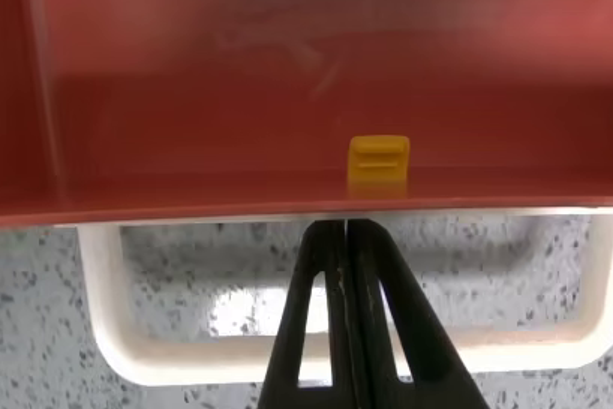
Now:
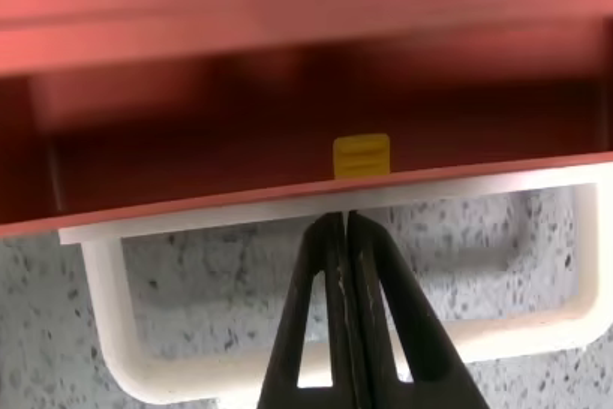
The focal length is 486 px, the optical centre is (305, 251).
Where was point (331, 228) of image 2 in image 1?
on the gripper
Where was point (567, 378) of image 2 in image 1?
[576, 244]
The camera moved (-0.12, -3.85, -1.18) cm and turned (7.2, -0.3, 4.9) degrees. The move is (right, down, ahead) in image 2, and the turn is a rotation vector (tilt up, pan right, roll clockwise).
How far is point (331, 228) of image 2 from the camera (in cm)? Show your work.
Match in image 1: it moves with the camera, so can't triangulate
Estimated depth ~ 11.7 cm
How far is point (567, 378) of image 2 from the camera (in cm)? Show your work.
Match in image 1: (576, 244)
Lens distortion: small
Without the rotation = (576, 244) rotated by (-7.2, 0.3, -4.9) degrees = (581, 282)
Disparity in y = 282 - 378 = -96 px
Pixels from centre = 282 - 251 = 31 px
Depth = (focal length * move down - pixels from centre * move ahead) / disparity = (486 * (-3.85) - 31 * (-1.18)) / (-96) = (-1871.1 - (-36.58)) / (-96) = -1834.52 / (-96) = 19.1 cm
